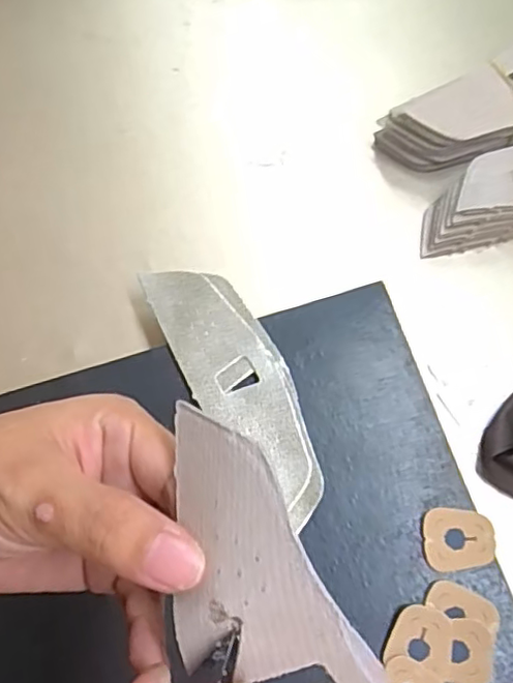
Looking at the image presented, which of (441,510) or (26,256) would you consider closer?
(441,510)

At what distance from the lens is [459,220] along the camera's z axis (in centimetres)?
40.6

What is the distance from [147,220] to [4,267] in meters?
0.10

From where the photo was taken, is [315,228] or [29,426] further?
[315,228]

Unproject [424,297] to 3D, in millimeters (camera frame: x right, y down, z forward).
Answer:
(109, -28, 418)

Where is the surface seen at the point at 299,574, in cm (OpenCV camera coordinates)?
(1.0, 5.6, 14.7)

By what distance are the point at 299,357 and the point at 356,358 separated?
3.4 cm

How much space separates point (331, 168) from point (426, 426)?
19.4 cm

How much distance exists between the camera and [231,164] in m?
0.44

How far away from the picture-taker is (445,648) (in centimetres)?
31.9

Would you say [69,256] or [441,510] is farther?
[69,256]

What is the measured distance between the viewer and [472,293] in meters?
0.42

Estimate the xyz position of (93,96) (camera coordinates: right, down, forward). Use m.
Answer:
(-0.115, -0.170, 0.453)

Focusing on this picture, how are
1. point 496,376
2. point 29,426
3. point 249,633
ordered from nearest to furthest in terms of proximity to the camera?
point 249,633, point 29,426, point 496,376

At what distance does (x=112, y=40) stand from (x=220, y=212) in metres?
0.16

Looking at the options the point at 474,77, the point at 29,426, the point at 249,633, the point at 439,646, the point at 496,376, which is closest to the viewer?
the point at 249,633

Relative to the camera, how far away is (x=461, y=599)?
1.076 feet

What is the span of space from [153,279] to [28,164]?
5.18 inches

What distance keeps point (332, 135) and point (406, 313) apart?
0.14 meters

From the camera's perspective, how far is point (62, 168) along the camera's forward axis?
43.1 centimetres

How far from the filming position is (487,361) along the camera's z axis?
15.89 inches

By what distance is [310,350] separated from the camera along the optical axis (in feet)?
1.23

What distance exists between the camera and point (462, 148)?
430mm
